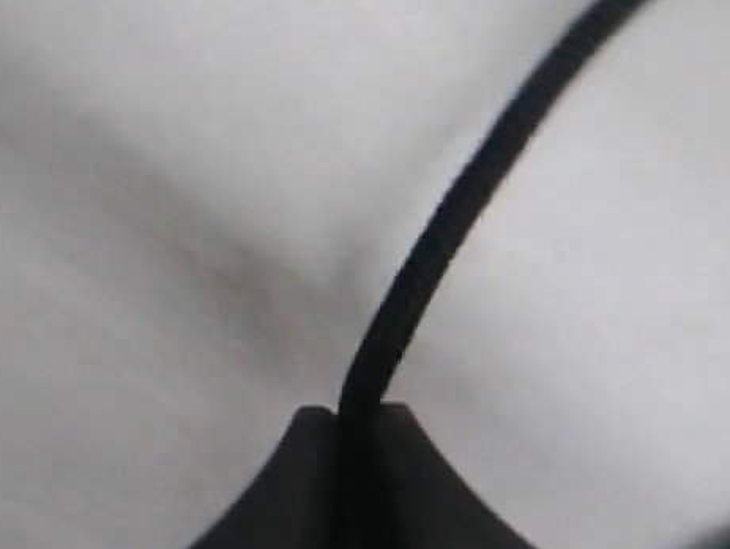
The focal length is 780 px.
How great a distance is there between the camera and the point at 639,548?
6.99 inches

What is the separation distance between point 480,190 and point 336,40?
0.139 ft

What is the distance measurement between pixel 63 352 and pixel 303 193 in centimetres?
5.5

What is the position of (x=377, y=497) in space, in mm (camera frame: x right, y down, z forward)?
(2, 28, 97)

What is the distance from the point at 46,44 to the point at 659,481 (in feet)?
0.498

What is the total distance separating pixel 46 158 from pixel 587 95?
0.100 m

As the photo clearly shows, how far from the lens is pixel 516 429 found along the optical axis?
166mm

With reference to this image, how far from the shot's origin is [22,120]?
0.443ft

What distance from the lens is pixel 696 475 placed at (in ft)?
0.574

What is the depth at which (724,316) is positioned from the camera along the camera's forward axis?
0.544ft

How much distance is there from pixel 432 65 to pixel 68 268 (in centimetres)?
7.7

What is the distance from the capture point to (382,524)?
9.3 centimetres

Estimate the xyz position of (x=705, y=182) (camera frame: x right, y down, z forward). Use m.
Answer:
(0.067, -0.018, 0.157)

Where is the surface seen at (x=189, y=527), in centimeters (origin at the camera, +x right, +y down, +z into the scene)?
(-3.6, 5.3, 16.0)

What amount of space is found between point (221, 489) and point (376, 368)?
6.2 cm

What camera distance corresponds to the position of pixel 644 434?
0.170m

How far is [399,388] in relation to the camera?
0.523ft

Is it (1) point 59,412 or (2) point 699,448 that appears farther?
(2) point 699,448

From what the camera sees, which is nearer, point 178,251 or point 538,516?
point 178,251

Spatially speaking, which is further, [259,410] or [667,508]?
[667,508]

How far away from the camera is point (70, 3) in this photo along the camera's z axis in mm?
131
